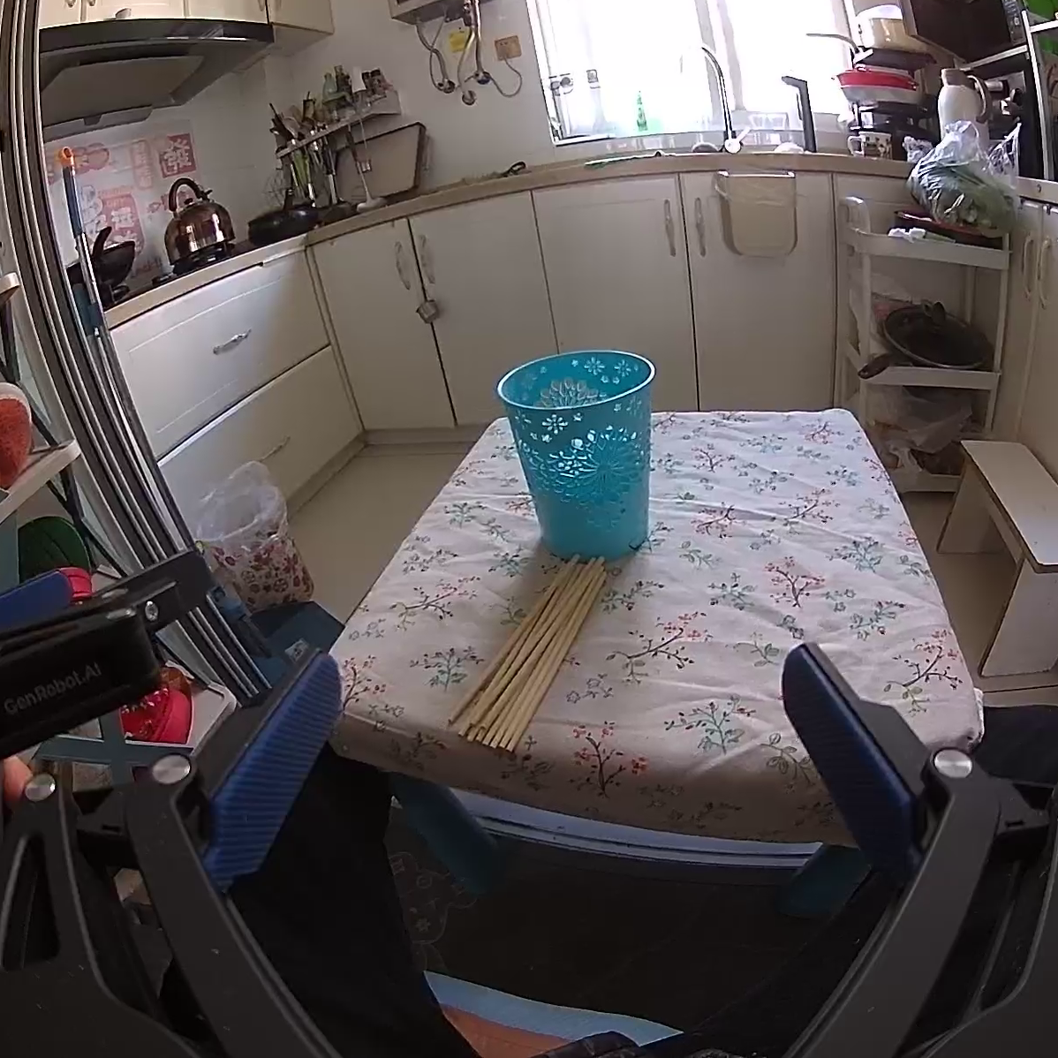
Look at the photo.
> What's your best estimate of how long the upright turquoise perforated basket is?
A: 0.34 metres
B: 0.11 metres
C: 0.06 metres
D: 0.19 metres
D
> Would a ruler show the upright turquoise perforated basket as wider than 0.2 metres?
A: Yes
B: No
B
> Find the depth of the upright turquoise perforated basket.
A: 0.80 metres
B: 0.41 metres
B
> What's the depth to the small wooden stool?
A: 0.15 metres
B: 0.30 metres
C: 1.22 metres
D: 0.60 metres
D
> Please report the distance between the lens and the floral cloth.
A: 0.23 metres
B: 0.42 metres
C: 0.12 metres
B
